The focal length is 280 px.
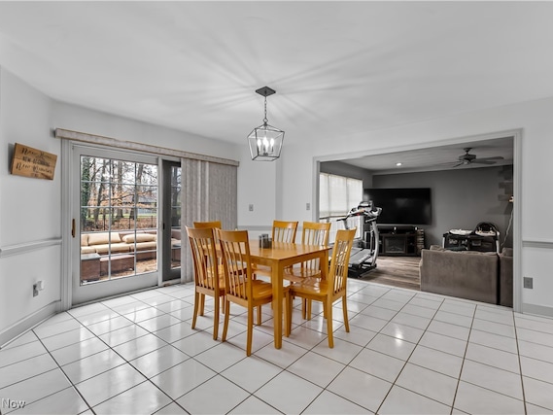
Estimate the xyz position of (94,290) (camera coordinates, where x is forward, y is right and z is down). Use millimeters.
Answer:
(3610, -2334, 1062)

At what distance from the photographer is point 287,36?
197 cm

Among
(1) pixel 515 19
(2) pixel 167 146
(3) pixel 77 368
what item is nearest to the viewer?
(1) pixel 515 19

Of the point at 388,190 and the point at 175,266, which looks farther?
the point at 388,190

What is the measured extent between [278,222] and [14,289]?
2850 mm

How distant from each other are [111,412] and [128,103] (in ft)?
9.92

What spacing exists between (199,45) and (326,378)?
261 cm

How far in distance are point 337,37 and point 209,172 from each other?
329cm

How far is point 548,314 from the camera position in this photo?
3.00 metres

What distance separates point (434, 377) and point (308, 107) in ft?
9.51

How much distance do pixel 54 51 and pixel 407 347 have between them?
3.79 m

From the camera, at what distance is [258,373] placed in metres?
2.03

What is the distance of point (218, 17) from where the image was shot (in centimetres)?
180

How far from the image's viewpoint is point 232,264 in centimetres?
249

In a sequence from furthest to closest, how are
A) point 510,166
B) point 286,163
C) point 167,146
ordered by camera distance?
point 510,166, point 286,163, point 167,146

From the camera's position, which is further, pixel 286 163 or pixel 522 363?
pixel 286 163

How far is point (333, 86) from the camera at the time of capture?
2784mm

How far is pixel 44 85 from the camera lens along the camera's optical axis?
2828 millimetres

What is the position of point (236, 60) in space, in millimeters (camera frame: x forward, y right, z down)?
(2298, -328, -1214)

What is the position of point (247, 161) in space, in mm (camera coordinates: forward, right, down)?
(5250, -548, -864)

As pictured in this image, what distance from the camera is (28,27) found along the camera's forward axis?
195 cm

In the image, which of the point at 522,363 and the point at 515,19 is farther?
the point at 522,363

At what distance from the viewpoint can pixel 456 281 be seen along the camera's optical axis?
371 cm
